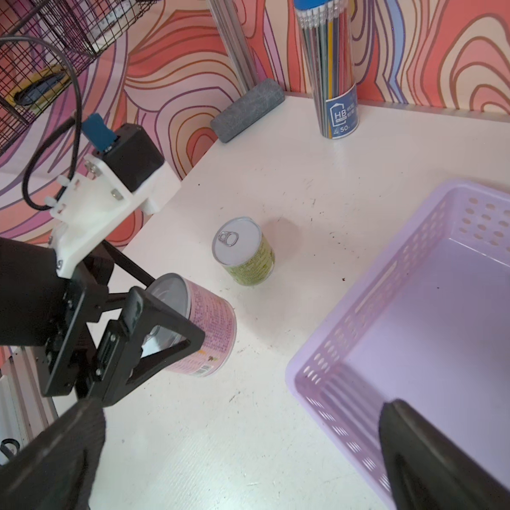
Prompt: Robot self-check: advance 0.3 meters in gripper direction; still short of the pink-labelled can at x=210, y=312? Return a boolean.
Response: False

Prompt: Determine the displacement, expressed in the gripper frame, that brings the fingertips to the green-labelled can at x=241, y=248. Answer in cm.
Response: left 0.9; down 8.1; forward 28.9

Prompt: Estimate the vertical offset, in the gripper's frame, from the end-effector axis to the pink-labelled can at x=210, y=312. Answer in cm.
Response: down 6.3

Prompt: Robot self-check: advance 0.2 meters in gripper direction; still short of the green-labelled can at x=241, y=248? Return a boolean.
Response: True

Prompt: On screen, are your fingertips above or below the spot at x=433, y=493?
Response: Above

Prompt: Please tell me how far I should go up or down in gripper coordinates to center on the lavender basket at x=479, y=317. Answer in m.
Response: down 0.099

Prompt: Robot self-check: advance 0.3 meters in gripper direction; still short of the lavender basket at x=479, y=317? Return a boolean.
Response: False

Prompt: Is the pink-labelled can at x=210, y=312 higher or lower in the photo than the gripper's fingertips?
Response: Higher

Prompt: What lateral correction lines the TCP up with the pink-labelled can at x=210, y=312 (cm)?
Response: left 3.2

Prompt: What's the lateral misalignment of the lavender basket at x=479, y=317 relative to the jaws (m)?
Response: right 0.239

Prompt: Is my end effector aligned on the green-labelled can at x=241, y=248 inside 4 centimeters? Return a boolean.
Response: False

